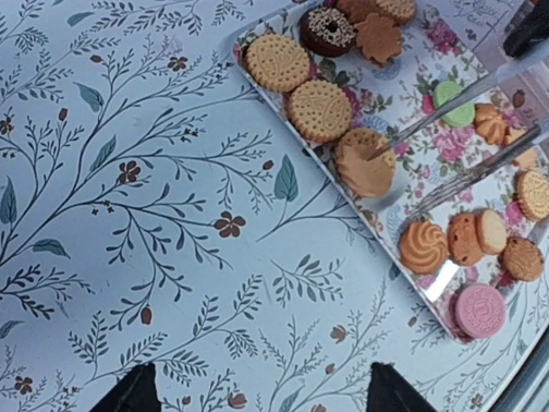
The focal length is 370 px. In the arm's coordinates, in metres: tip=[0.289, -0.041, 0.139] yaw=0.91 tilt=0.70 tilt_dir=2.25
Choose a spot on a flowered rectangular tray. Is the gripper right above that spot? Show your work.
Flowered rectangular tray: at (389, 96)
Spot straight below the gripper: (222, 326)
Error right in the picture: about 0.132 m
Error up in the picture: about 0.174 m
Picture right, in the arm's axes = (cos(yaw), sin(yaw)) = (cos(0.91), sin(0.91)) = (0.614, 0.790)
Picture up, in the arm's axes = (-sin(yaw), cos(yaw)) = (-0.790, 0.614)
Move = error right * picture right + error up * picture up = 0.132 * (0.614, 0.790) + 0.174 * (-0.790, 0.614) = (-0.056, 0.211) m
Target = tip + move = (0.289, -0.041) + (-0.056, 0.211) = (0.233, 0.170) m
Length of the move = sqrt((-0.056)^2 + 0.211^2) = 0.218 m
Lined up (within 0.02 m)? 0.218 >= 0.02, so no
